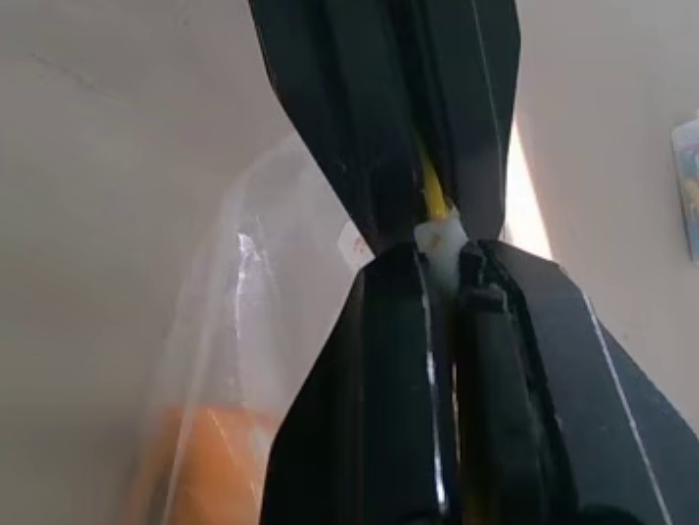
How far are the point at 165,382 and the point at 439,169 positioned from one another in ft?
0.41

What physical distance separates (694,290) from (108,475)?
37.4 cm

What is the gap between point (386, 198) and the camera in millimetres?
108

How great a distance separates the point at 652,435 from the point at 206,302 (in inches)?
6.72

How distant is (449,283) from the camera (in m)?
0.09

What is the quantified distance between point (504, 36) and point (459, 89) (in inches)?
0.40

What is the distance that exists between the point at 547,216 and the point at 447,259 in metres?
0.28

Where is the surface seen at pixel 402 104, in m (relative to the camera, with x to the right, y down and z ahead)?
(0.007, -0.022, 0.106)

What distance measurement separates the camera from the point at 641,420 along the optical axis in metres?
0.06

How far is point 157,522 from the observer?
0.660 feet

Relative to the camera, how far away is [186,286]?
21.8 cm

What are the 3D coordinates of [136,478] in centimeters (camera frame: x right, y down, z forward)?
(-5.4, 5.4, 20.0)

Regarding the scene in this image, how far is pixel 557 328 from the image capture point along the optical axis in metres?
0.07

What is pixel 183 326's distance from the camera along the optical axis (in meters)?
0.21

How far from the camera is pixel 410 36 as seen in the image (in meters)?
0.10

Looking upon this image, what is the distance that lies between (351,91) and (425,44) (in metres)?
0.01

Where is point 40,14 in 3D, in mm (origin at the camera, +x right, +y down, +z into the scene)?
(-83, -67, 202)

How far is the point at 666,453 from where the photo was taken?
0.06 meters
